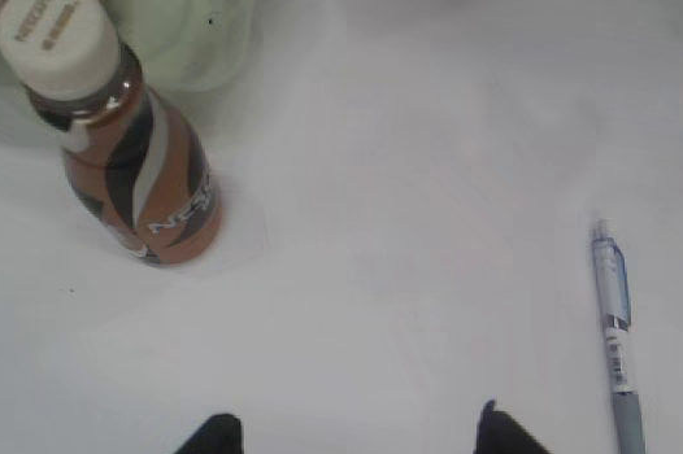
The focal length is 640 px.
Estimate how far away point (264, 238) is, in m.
0.349
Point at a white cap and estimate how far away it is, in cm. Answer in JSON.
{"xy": [59, 44], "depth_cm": 18.5}
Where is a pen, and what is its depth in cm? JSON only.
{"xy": [610, 269], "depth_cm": 34.7}
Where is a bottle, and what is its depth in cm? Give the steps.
Pixel: (134, 158)
Edge pixels: (63, 156), (153, 91)
Size in pixels = √((153 - 63)² + (156 - 91)²) = 111 px
True size ≈ 4.1 cm
Depth = focal length · true size / size in pixels = 640 · 4.1 / 111 = 23.6 cm
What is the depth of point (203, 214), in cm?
30.0
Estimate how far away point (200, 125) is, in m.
0.363
